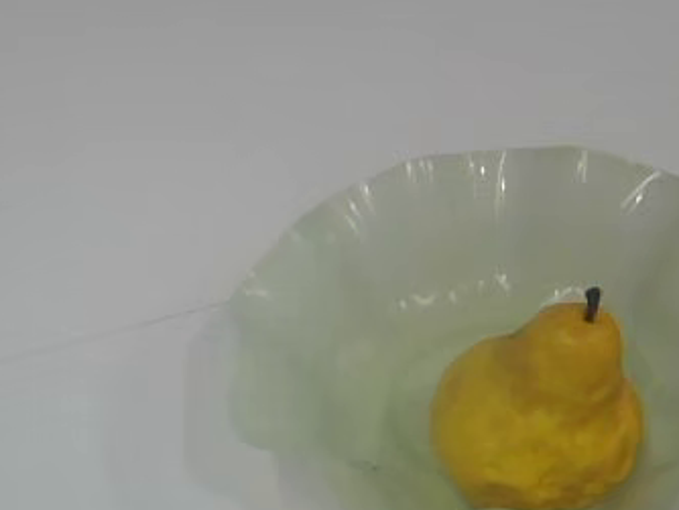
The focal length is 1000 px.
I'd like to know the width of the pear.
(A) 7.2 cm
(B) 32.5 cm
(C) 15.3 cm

(A) 7.2 cm

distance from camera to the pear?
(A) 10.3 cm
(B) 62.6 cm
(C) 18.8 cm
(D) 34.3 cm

(D) 34.3 cm

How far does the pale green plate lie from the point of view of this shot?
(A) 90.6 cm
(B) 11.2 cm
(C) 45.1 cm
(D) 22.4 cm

(C) 45.1 cm

